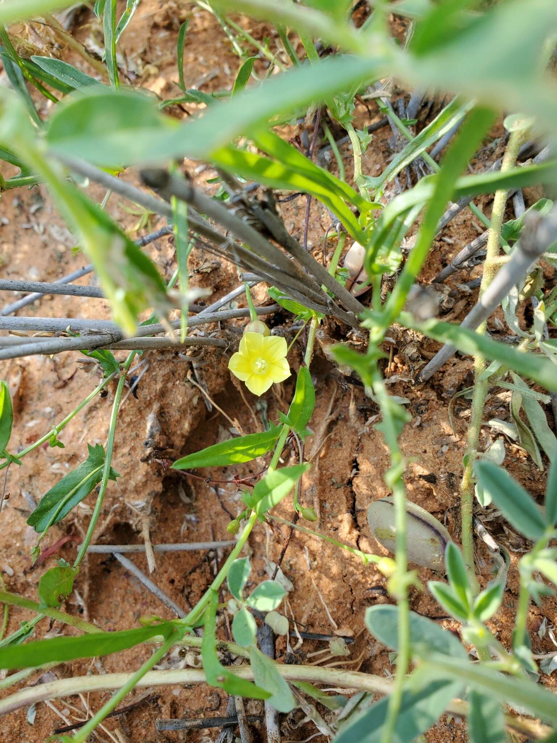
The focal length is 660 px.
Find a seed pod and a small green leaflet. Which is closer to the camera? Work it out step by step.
Seed pod: pixel (416, 533), depth ≈ 20.2 cm
Small green leaflet: pixel (214, 662), depth ≈ 16.6 cm
Comparison: 16.6 < 20.2
Answer: small green leaflet
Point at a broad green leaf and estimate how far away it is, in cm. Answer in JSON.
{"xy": [202, 134], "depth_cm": 9.9}
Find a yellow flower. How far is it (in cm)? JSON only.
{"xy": [260, 362], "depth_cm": 23.5}
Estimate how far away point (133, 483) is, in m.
0.266
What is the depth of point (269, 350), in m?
0.235
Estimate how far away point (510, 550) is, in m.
0.215
